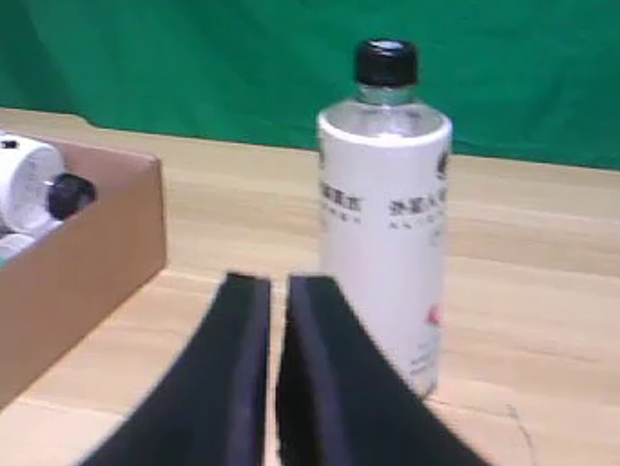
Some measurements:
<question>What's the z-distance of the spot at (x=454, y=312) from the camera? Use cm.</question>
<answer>56.8 centimetres.</answer>
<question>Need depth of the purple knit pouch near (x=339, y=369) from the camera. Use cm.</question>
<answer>This image doesn't seem to have a purple knit pouch in it.</answer>
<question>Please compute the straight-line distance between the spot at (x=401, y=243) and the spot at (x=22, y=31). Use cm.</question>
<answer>80.8 centimetres.</answer>
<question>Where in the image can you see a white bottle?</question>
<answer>(x=383, y=233)</answer>
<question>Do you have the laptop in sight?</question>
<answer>No.</answer>
